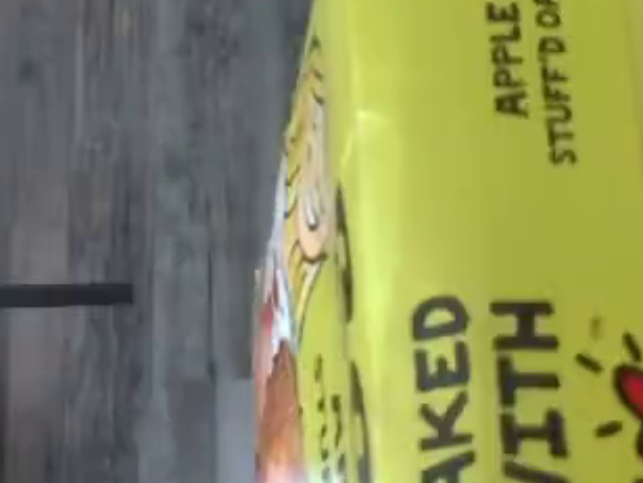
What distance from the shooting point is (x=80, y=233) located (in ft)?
3.471

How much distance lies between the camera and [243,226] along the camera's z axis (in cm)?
107.4

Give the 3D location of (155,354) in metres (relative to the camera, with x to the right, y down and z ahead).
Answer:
(-0.138, 0.094, 1.043)

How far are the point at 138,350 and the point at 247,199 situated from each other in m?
0.159

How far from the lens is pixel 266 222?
1078 millimetres

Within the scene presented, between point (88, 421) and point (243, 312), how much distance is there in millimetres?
157

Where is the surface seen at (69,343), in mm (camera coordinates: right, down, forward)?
(-210, 86, 1038)

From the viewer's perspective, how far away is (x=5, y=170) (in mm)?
1062

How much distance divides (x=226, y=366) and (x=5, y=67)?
1.065 feet

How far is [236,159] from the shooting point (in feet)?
3.561

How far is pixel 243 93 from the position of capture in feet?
3.603

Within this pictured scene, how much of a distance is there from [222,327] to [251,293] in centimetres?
3.8

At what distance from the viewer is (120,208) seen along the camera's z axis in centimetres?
106.6

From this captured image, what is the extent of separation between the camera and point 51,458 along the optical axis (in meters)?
1.017

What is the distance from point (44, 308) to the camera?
3.418 feet

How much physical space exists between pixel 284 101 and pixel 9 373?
0.332m

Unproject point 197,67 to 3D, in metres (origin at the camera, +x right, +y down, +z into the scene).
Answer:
(-0.109, -0.152, 1.098)

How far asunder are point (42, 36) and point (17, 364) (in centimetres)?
28.9
